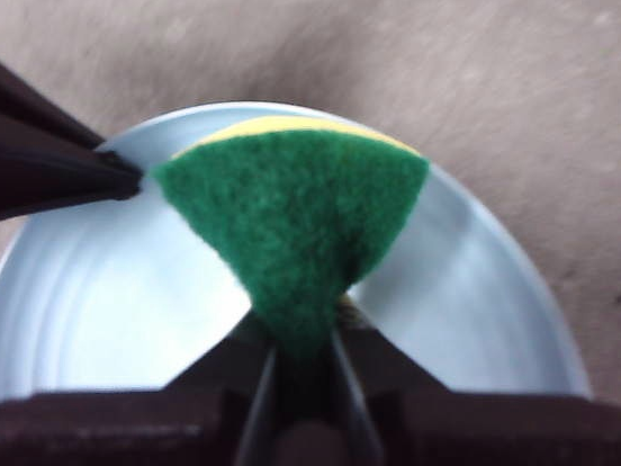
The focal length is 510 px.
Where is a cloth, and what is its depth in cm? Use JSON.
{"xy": [294, 218], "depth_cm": 10.1}
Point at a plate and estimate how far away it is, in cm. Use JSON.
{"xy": [101, 308], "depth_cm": 22.8}
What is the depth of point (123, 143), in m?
0.21
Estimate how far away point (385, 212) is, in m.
0.11
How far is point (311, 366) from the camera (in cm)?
10.4
